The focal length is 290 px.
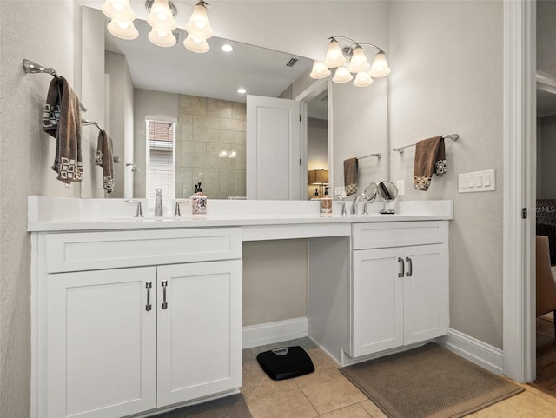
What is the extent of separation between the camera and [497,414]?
4.23 ft

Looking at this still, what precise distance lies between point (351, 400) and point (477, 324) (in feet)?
3.07

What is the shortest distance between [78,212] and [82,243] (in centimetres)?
51

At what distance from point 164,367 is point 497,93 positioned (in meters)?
2.18

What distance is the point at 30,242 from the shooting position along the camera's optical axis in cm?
101

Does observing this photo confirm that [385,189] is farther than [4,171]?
Yes

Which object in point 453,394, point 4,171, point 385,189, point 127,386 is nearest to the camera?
point 4,171

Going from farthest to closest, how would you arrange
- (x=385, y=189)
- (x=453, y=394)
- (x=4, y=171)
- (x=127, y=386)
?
(x=385, y=189) → (x=453, y=394) → (x=127, y=386) → (x=4, y=171)

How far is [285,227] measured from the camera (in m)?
1.46

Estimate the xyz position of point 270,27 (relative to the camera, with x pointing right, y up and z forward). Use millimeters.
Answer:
(-50, 1228, 1935)

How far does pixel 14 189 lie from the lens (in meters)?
0.90

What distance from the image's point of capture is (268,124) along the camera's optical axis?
1.92 m

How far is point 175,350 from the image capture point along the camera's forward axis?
3.94 feet

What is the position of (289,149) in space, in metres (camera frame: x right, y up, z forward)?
(0.08, 0.41, 1.98)

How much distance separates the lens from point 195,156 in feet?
5.73

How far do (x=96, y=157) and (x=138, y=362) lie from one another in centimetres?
105

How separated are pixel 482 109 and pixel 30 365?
8.07 feet

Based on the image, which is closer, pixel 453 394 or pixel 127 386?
pixel 127 386

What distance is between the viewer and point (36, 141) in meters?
1.08

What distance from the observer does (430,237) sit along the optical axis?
1.81 meters

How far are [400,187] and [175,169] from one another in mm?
1677

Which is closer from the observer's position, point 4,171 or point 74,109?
point 4,171

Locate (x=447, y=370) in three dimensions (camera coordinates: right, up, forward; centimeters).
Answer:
(97, -92, 163)
